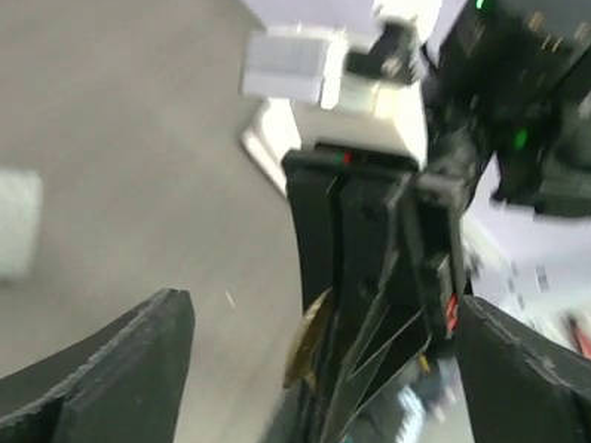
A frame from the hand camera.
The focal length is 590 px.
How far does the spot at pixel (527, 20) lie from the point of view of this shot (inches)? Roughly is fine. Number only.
9

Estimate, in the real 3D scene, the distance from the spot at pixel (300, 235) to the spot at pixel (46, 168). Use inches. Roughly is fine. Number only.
13

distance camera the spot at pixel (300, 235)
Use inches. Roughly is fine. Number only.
10

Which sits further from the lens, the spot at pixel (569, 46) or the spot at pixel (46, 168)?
spot at pixel (46, 168)

